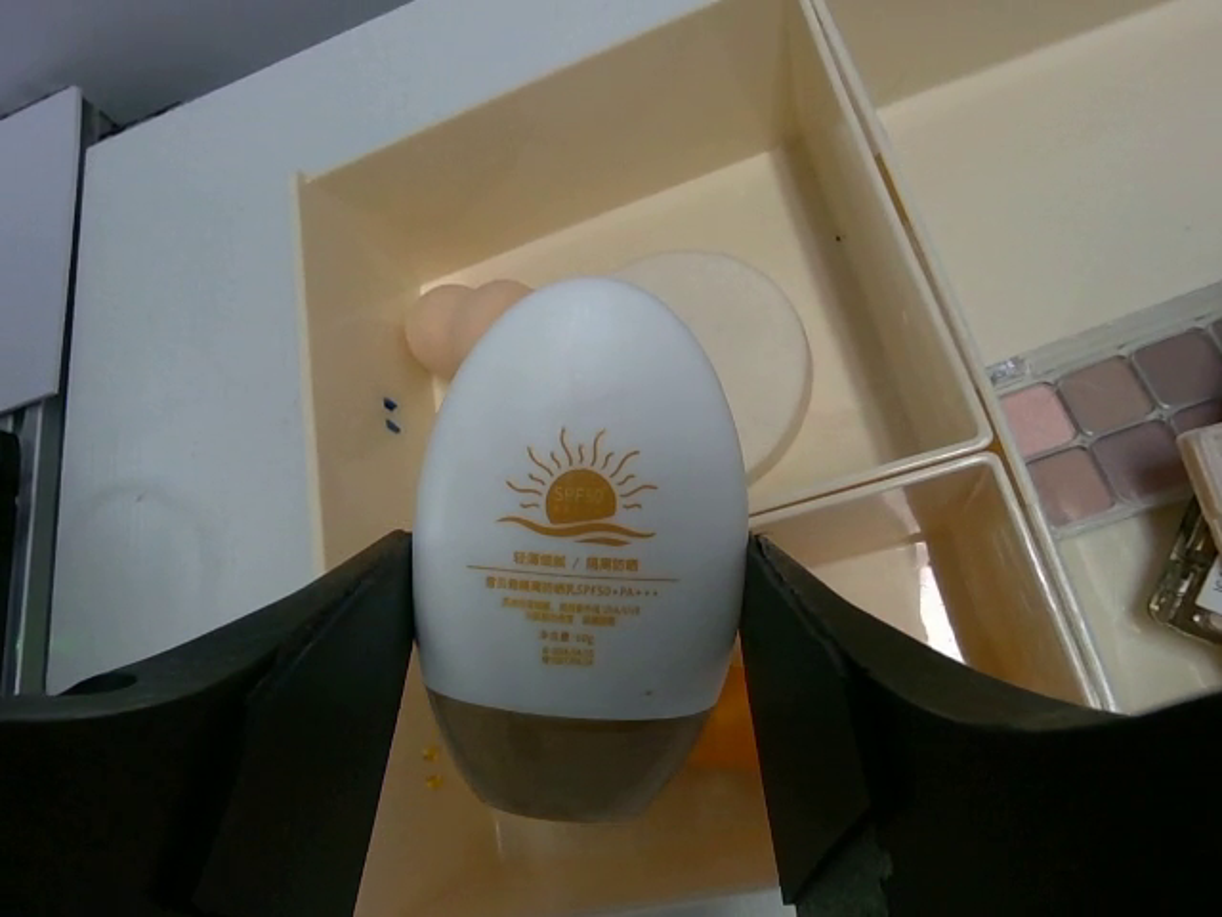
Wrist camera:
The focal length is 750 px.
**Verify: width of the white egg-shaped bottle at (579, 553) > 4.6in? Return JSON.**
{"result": false}

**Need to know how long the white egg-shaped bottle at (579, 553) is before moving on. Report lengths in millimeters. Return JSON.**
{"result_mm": 98}

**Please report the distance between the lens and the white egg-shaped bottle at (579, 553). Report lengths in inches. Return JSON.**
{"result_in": 4.9}

